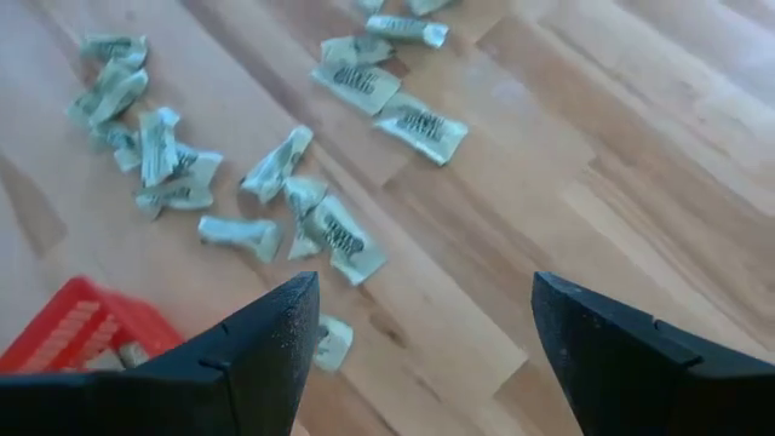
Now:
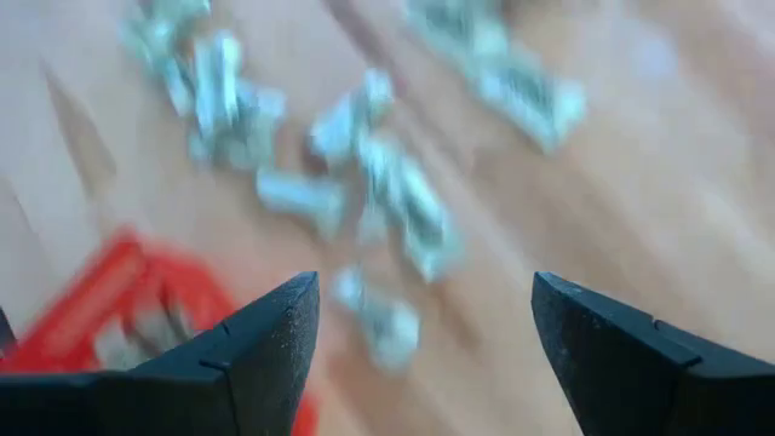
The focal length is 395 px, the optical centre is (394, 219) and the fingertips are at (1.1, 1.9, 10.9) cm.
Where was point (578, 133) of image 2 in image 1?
[459, 153]
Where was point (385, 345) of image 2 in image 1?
[324, 348]
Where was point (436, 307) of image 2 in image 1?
[365, 309]
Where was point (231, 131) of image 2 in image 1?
[174, 186]
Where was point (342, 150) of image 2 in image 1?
[271, 189]
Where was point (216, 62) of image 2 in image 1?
[157, 129]
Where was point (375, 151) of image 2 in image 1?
[300, 185]
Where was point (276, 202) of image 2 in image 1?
[216, 239]
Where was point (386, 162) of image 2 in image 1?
[310, 193]
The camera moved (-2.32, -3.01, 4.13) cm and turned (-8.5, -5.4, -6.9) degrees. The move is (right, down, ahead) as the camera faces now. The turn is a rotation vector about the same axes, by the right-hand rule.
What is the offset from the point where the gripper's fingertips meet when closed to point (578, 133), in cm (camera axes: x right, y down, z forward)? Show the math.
Same point in image 1: (459, 153)
Lens distortion: small
Without the rotation = (459, 153) rotated by (8.5, 5.4, 6.9) degrees = (513, 100)
Shift in x = 513 - 578 = -65 px
Pixels from centre = 513 - 394 = 119 px
Depth = (focal length * move right - pixels from centre * move ahead) / shift = (395 * (-2.32) - 119 * 4.13) / (-65) = (-916.4 - 491.47) / (-65) = -1407.87 / (-65) = 21.7 cm
Right of the camera = (x - centre x) * depth / focal length = (578 - 394) * 21.7 / 395 = 10.1 cm
Down from the camera = (y - centre y) * depth / focal length = (133 - 219) * 21.7 / 395 = -4.7 cm
From the fingertips = (right, down, depth) - fingertips = (10.1, -4.7, 21.7) - (1.1, 1.9, 10.9) = (9.0, -6.6, 10.8) cm
Between the fingers? no
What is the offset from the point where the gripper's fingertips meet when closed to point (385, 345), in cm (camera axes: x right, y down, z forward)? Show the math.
Same point in image 1: (324, 348)
Lens distortion: small
Without the rotation = (324, 348) rotated by (8.5, 5.4, 6.9) degrees = (353, 278)
Shift in y = 278 - 345 = -67 px
Pixels from centre = 278 - 219 = 59 px
Depth = (focal length * move down - pixels from centre * move ahead) / shift = (395 * (-3.01) - 59 * 4.13) / (-67) = (-1188.95 - 243.67) / (-67) = -1432.62 / (-67) = 21.4 cm
Right of the camera = (x - centre x) * depth / focal length = (385 - 394) * 21.4 / 395 = -0.5 cm
Down from the camera = (y - centre y) * depth / focal length = (345 - 219) * 21.4 / 395 = 6.8 cm
From the fingertips = (right, down, depth) - fingertips = (-0.5, 6.8, 21.4) - (1.1, 1.9, 10.9) = (-1.6, 4.9, 10.5) cm
Between the fingers? no
